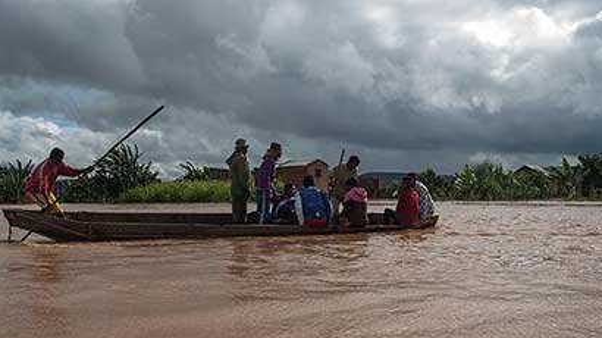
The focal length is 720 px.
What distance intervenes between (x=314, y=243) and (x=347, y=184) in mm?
2409

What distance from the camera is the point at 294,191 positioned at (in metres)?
12.9

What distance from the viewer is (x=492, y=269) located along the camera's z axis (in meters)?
7.15

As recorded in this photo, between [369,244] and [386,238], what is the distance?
1.17 meters

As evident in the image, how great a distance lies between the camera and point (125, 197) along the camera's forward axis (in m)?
27.5

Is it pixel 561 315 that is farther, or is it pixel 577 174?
pixel 577 174

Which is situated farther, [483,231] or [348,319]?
[483,231]

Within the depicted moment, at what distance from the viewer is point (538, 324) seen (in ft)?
14.5

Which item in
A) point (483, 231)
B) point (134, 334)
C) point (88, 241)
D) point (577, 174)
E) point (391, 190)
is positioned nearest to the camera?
point (134, 334)

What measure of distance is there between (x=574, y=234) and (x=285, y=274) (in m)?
7.00

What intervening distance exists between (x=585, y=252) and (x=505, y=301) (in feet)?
14.1

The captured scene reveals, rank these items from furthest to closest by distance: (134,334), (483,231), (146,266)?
1. (483,231)
2. (146,266)
3. (134,334)

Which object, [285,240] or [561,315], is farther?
[285,240]

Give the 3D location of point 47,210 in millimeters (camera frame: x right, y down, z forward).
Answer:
(-3859, 638, 11031)

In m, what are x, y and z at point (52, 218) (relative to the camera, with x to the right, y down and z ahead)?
(-3.58, 0.71, 10.43)

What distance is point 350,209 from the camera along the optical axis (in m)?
12.4

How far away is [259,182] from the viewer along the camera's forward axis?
12390mm

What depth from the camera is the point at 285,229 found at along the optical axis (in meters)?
11.6

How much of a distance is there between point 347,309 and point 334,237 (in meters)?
6.82

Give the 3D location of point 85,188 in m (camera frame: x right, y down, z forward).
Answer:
(-8.40, 0.77, 28.27)

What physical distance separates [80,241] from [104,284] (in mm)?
4866

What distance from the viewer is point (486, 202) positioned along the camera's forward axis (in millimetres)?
31629

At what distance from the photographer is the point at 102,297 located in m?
5.43
